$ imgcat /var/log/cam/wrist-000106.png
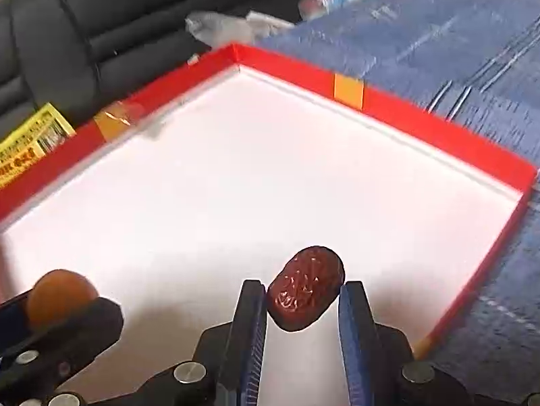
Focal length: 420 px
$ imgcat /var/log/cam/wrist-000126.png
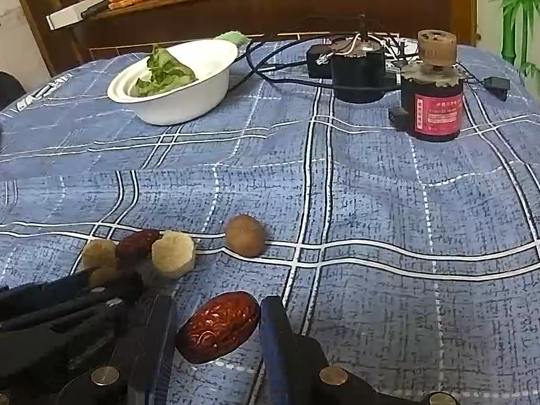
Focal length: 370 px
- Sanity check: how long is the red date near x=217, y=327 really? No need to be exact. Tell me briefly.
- Best guess, 0.03 m.
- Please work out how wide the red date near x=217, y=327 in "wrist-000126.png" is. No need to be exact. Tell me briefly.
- Just about 0.02 m.
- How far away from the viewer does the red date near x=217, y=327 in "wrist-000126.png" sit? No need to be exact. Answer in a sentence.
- The red date near x=217, y=327 in "wrist-000126.png" sits about 0.11 m away.
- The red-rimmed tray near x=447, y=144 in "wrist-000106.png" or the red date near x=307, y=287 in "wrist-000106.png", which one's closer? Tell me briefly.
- The red date, it seems.
